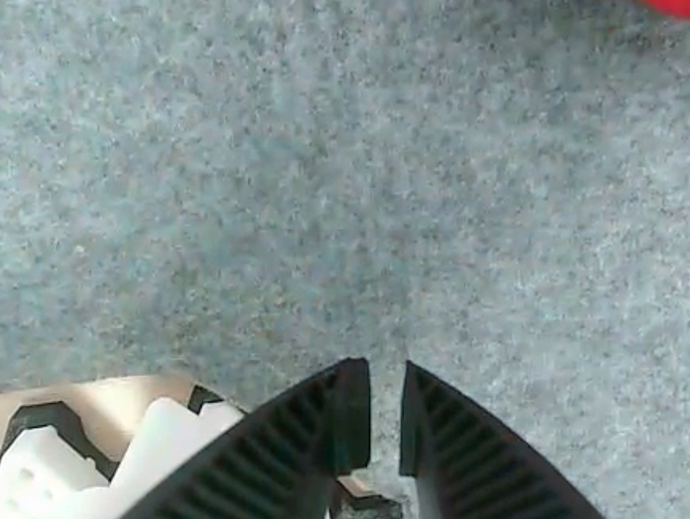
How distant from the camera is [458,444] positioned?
107 millimetres

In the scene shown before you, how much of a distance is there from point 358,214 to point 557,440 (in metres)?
0.100

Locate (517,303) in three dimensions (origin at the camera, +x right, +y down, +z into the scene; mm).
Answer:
(53, 13, 215)

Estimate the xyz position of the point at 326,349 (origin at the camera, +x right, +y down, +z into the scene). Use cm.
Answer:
(-0.6, 2.8, 22.2)

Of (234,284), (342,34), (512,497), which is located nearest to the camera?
(512,497)

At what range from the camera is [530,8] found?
190mm

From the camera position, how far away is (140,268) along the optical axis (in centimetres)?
21.5

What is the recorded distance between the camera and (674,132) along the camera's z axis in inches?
7.85

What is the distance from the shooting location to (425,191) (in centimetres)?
20.6

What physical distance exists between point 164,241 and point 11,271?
0.146 feet

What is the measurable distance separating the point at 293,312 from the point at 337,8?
88mm

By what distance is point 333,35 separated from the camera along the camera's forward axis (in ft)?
0.637

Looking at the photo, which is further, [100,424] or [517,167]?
[100,424]

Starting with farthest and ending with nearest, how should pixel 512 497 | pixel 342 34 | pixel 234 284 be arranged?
1. pixel 234 284
2. pixel 342 34
3. pixel 512 497

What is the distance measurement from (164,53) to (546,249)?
12.0 cm

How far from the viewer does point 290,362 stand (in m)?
0.223

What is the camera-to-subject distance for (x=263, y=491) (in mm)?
99

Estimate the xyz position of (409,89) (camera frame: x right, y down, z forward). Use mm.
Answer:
(18, -47, 197)

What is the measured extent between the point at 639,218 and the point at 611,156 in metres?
0.021

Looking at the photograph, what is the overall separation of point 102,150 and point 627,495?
0.198m

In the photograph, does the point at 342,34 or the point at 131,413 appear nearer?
the point at 342,34

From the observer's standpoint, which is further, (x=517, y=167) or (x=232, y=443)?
(x=517, y=167)

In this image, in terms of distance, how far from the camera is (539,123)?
0.654ft
